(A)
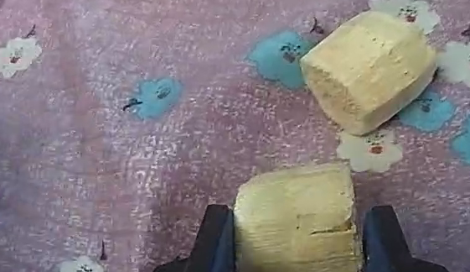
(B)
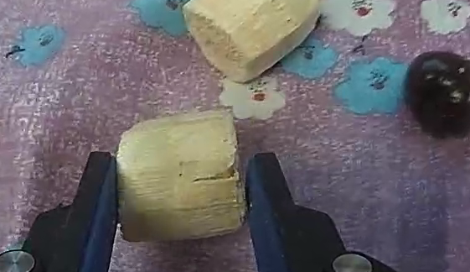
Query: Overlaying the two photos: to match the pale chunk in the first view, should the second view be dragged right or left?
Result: right
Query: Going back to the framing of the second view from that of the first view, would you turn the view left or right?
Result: right
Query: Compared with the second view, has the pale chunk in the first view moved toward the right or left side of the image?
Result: right
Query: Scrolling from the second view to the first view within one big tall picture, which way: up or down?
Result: up
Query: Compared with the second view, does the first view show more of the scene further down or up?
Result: up
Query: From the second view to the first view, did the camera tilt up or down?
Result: up
